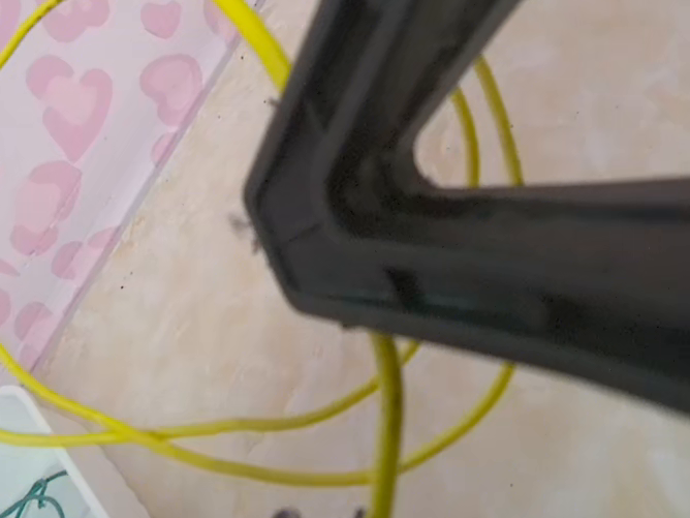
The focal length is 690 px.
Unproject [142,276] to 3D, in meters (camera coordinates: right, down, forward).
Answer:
(-0.156, 0.010, 0.531)

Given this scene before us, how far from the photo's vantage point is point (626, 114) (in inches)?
14.20

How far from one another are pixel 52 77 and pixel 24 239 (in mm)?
124

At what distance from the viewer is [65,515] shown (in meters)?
0.470

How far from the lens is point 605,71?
37.5 centimetres

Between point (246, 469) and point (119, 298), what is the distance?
0.641ft

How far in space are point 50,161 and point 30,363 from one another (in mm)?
161

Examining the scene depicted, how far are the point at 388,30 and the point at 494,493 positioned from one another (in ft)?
1.012

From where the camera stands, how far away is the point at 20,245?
1.807 feet

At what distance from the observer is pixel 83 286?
23.34 inches

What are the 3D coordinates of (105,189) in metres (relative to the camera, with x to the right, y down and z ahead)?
(-0.205, -0.057, 0.583)

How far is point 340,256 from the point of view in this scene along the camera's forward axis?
0.069 metres

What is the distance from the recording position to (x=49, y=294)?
0.581m

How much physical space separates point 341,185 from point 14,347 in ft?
1.909

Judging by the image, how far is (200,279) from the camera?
493mm

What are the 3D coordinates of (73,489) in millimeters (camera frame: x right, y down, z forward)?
(-178, 137, 472)

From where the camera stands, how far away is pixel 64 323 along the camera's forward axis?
1.923 ft
